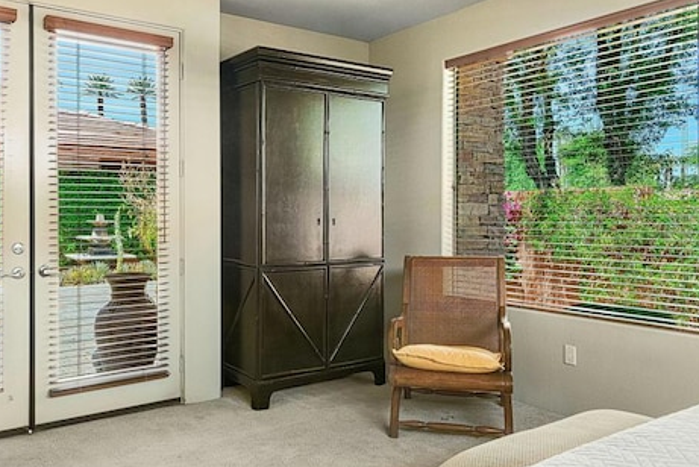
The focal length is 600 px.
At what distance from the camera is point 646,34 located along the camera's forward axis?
3479mm

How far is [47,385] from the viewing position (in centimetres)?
331

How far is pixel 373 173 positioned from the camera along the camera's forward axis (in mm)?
4449

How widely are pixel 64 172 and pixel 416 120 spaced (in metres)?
2.61

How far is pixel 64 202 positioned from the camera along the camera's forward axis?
336cm

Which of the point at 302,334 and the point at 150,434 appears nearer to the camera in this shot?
the point at 150,434

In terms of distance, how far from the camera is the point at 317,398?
4078mm

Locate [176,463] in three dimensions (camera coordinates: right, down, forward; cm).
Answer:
(-85, 113, 291)

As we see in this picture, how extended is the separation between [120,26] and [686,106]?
3222mm

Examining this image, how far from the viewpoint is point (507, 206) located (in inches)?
166

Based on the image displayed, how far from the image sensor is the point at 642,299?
352cm

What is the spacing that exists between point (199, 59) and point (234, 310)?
1.70 meters

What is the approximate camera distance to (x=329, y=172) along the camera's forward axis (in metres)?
4.20

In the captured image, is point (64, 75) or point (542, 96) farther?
point (542, 96)

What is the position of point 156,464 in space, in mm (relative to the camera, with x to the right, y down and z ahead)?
(-941, 1129, 2883)

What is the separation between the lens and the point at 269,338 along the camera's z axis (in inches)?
153

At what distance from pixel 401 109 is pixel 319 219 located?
1290mm

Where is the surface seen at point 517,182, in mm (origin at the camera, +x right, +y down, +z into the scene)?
(1118, -342, 4144)

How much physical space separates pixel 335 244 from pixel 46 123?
2014 mm

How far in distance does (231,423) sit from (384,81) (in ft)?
8.56

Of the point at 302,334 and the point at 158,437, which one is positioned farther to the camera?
the point at 302,334
